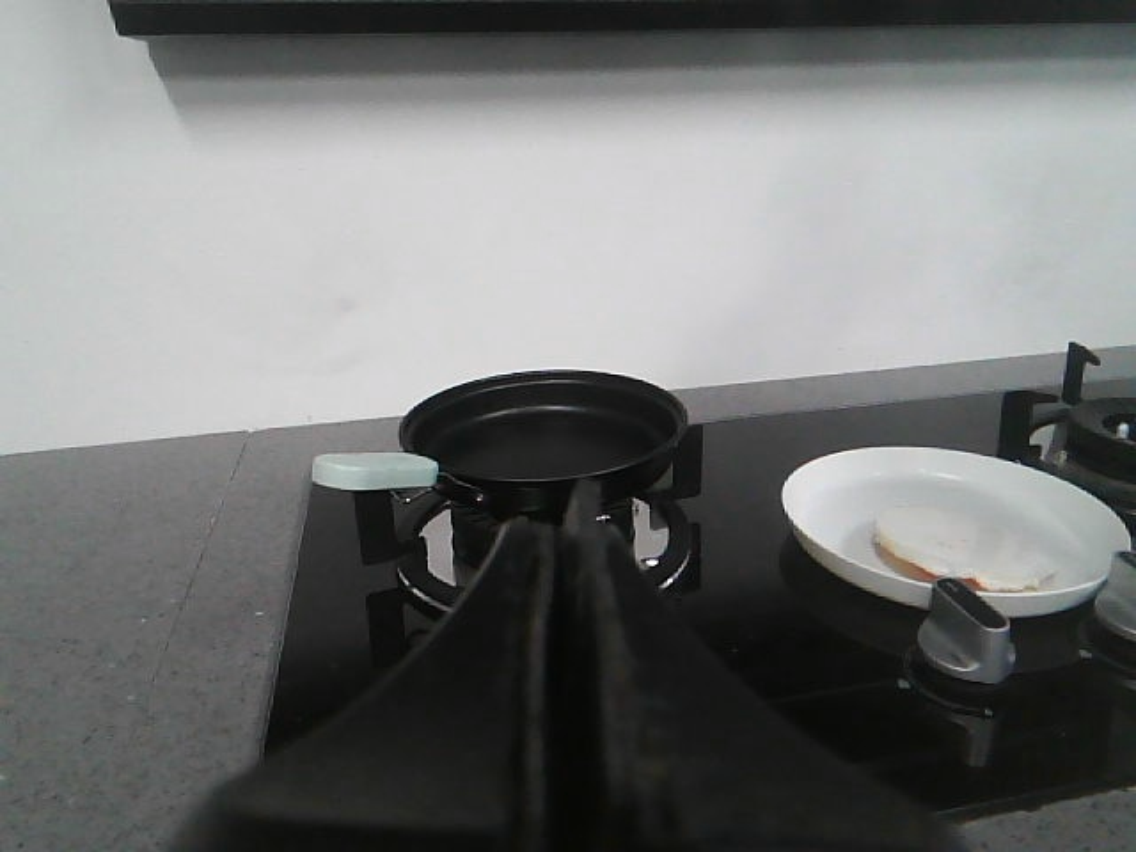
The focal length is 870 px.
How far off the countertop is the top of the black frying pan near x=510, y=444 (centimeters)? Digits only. 11.6
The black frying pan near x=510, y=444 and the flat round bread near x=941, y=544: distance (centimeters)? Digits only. 25.5
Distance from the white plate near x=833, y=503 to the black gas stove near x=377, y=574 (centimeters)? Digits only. 29.0
